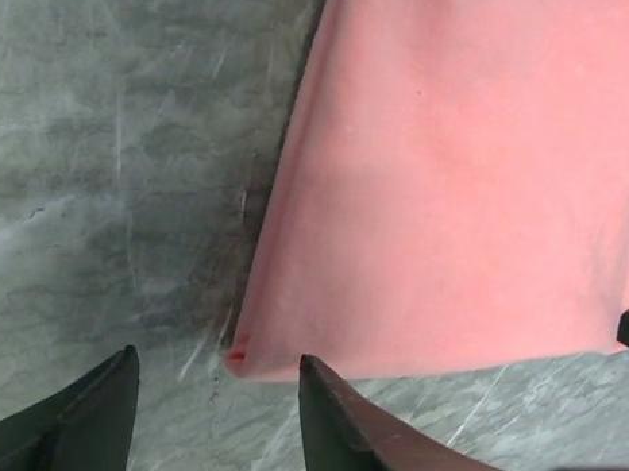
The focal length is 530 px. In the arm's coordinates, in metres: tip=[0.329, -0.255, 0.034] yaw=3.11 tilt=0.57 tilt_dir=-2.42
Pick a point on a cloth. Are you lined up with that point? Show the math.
Cloth: pixel (470, 211)
Going straight down, the gripper lands at: (191, 327)
Error right in the image ≈ 0.094 m
Error up in the image ≈ 0.030 m
Image right, in the arm's axes = (cos(yaw), sin(yaw)) = (cos(3.11), sin(3.11)) = (-1.000, 0.032)
Image up, in the arm's axes = (-sin(yaw), cos(yaw)) = (-0.032, -1.000)
Move = error right × image right + error up × image up = 0.094 × (-1.000, 0.032) + 0.030 × (-0.032, -1.000) = (-0.095, -0.027) m
Goal = tip + move = (0.329, -0.255) + (-0.095, -0.027) = (0.234, -0.282) m
Length of the move = √((-0.095)² + (-0.027)²) = 0.099 m
Lined up (within 0.02 m)? 0.099 ≥ 0.02, so no
